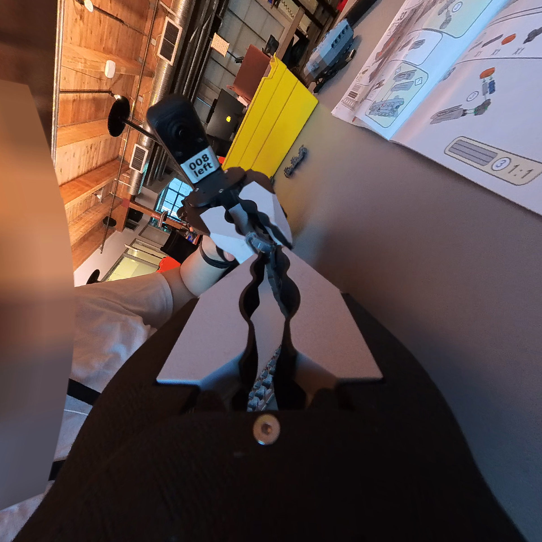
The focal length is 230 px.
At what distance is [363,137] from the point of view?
0.218 m

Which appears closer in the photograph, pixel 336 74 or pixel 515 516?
pixel 515 516

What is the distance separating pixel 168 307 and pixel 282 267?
0.392 metres

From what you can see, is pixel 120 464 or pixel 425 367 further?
pixel 425 367

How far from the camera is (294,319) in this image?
0.273 feet

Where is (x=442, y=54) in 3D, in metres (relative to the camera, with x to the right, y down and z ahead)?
(0.113, -0.143, 0.150)

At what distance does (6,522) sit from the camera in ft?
0.657

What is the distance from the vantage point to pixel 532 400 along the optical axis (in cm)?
6.8

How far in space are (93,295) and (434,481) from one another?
0.476 m

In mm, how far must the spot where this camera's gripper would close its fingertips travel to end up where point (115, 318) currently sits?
342

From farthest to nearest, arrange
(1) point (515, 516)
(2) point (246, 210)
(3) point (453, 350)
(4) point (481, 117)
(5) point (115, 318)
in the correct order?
(5) point (115, 318), (2) point (246, 210), (4) point (481, 117), (3) point (453, 350), (1) point (515, 516)

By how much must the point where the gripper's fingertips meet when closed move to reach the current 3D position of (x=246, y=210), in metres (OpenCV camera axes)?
(-0.024, -0.048, 0.077)

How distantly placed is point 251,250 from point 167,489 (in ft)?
0.465

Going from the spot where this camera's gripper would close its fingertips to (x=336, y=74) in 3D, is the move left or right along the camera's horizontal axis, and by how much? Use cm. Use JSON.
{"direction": "right", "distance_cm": 11.2}

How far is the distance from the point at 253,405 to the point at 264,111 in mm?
461

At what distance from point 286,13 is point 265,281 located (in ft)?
23.783

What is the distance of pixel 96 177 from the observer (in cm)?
488.9

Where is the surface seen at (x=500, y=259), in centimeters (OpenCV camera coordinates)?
(8.9, -0.5, 8.8)

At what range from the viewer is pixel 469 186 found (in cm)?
11.0

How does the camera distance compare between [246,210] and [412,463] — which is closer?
[412,463]

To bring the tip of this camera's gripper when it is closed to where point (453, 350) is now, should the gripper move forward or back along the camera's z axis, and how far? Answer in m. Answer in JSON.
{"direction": "back", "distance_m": 0.064}

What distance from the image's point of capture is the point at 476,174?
106 mm

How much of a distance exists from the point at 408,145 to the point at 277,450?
7.00 inches

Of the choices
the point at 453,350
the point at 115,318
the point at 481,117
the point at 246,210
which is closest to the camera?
the point at 453,350

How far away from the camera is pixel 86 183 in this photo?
461.4 cm

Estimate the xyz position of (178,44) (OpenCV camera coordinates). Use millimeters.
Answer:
(-1884, -4631, 4648)

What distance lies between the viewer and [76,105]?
3.816m
